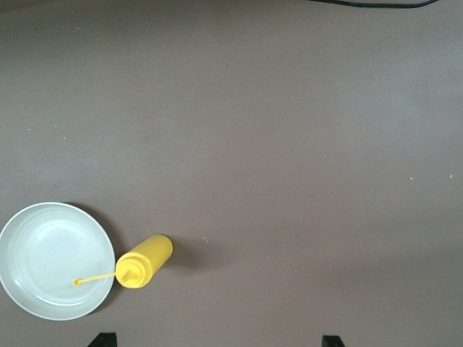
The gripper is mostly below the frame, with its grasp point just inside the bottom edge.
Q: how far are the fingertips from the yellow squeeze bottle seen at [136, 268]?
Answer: It's 11.9 inches.
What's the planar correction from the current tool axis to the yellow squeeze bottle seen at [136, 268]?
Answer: The gripper should go 4.9 inches left and 1.5 inches down.
